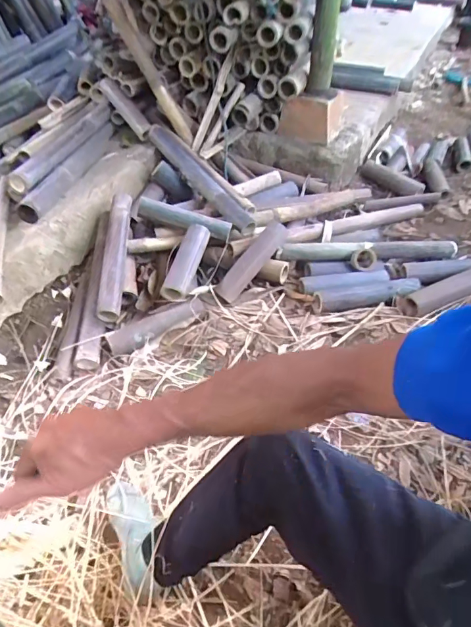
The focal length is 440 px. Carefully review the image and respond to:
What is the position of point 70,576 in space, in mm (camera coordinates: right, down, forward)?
(-319, 509, 848)

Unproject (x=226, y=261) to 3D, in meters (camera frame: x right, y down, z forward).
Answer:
(-0.032, -0.188, 1.574)

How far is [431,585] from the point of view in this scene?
0.45 metres

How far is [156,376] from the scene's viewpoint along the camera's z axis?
1290 millimetres

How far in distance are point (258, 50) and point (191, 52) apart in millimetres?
259

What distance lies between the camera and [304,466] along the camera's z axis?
2.038ft

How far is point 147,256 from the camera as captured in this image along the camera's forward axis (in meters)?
1.59

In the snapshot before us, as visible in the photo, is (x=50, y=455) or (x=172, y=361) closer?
(x=50, y=455)

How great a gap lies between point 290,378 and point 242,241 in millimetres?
1159

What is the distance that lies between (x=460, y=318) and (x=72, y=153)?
1.56m

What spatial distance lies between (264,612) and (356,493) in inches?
17.11

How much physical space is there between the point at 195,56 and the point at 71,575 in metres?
1.71

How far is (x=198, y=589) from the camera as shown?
2.878ft

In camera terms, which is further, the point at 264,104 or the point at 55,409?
the point at 264,104

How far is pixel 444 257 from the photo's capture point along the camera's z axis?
160.5 centimetres

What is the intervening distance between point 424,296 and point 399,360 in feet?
3.93

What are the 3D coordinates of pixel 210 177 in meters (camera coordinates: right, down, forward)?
(-0.098, -0.528, 1.700)

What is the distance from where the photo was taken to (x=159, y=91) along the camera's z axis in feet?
5.80

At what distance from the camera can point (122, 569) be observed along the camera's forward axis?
868 mm

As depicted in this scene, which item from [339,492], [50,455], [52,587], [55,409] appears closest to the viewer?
[50,455]

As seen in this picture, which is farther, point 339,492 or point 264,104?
point 264,104

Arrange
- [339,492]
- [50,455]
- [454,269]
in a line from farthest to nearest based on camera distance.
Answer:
[454,269] > [339,492] > [50,455]

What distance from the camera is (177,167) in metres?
1.72
